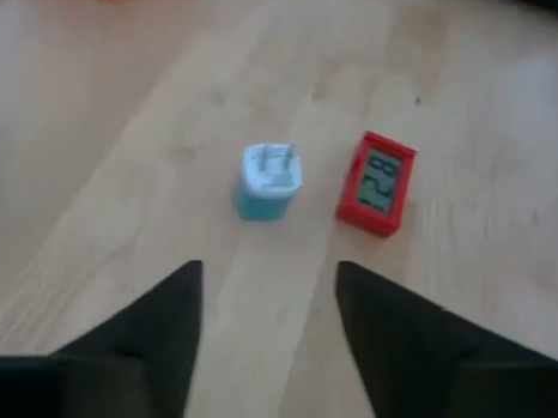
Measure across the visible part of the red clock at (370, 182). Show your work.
Real span: about 3.6 cm
Opposite edges: (347, 175), (406, 193)
Apparent span = sqrt((406 - 347)^2 + (193 - 175)^2) = 62 px
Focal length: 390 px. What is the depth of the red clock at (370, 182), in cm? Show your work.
Depth = focal length * real span / apparent span = 390 * 3.6 / 62 = 22.6 cm
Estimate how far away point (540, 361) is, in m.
0.06
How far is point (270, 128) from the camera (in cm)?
25.8
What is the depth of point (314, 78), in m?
0.29
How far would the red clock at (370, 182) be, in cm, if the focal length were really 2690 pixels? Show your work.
Depth = focal length * real span / apparent span = 2690 * 3.6 / 62 = 156.2 cm
